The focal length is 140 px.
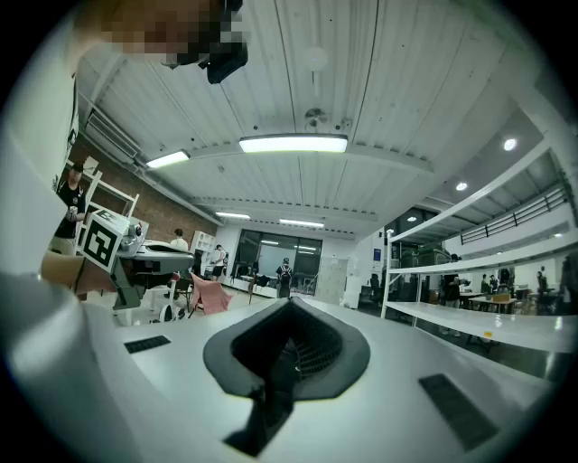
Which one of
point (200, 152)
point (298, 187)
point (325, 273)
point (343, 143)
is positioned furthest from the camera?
point (325, 273)

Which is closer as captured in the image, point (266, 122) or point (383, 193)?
point (266, 122)

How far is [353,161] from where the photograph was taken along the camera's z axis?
70.32 inches

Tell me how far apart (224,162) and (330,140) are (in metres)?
2.012

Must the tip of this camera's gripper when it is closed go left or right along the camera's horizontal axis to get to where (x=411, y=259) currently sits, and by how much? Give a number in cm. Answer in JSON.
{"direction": "right", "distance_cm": 146.2}

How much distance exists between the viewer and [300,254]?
5.277 meters

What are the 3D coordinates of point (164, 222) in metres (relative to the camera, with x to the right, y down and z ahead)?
(-3.726, -0.250, 3.257)

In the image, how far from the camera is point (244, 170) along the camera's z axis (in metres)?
2.467

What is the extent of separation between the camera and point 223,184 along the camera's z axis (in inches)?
122.75

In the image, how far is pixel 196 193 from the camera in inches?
149.11

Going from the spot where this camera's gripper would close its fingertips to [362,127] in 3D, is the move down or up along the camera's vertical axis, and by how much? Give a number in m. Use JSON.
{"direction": "up", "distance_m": 1.247}

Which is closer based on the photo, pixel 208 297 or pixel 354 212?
pixel 208 297

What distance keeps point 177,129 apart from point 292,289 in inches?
215.79

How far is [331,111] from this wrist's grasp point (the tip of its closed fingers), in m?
1.757

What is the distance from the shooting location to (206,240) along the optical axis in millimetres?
4865

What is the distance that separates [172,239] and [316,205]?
14.743ft

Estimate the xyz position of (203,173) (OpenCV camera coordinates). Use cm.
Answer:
(-194.8, -132.1, 268.0)

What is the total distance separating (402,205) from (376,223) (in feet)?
3.931

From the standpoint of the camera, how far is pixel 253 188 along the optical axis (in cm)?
310.3

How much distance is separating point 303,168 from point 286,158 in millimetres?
340

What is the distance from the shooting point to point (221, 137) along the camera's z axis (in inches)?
66.75

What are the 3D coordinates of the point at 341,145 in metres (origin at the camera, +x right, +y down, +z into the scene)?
(0.527, -0.865, 1.194)

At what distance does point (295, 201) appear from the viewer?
335.4 cm

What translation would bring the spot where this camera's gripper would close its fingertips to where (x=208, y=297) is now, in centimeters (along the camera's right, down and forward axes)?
(-130.4, 102.4, 178.8)

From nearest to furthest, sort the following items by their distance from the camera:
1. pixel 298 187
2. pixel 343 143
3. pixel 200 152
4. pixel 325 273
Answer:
pixel 343 143, pixel 200 152, pixel 298 187, pixel 325 273

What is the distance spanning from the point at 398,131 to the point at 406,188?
126.6 cm

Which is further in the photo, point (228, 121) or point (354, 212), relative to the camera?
point (354, 212)
